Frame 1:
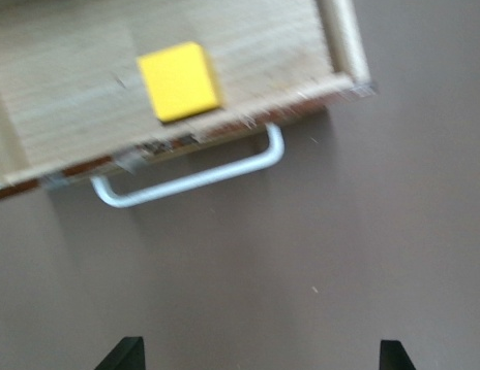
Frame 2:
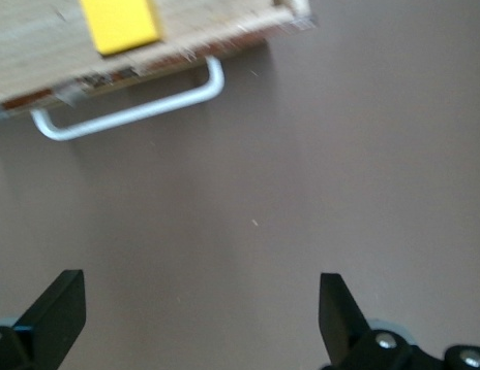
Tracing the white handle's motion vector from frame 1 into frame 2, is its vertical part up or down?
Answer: up
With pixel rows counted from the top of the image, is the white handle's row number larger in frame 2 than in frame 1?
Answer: no
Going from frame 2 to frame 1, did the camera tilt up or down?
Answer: up
